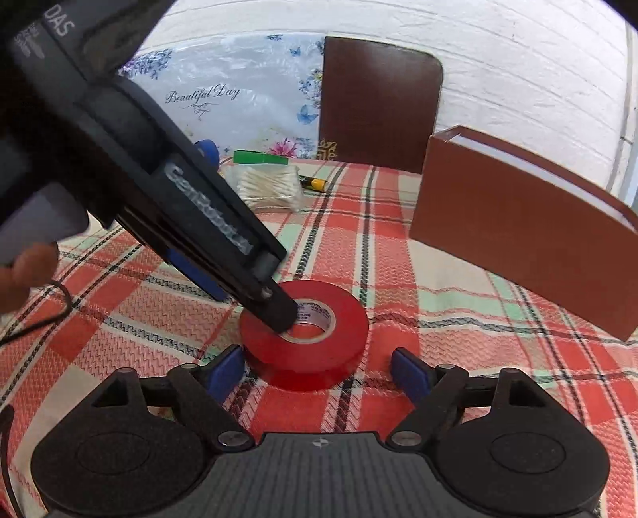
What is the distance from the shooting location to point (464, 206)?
0.773 feet

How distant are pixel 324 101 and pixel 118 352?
1.605ft

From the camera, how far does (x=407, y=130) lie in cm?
45.8

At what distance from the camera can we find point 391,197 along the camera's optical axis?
1.201 feet

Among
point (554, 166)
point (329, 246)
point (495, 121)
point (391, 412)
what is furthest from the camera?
point (495, 121)

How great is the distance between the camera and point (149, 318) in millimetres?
166

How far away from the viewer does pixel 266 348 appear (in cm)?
13.5

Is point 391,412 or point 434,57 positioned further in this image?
point 434,57

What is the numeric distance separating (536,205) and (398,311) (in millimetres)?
150

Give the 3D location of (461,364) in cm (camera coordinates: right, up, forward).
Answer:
(8.2, -5.0, 15.8)

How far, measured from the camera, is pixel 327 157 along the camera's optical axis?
0.509 meters

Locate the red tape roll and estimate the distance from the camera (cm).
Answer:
(305, 342), 13.6 cm

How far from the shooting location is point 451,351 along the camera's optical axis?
0.167 metres

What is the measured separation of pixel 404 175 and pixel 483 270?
0.802 feet

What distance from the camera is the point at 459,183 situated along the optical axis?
0.227 meters

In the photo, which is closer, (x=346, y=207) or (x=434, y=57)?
(x=346, y=207)

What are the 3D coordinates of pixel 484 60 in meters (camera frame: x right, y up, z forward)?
(0.296, 0.405, 0.368)

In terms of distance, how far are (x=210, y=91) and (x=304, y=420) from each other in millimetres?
577
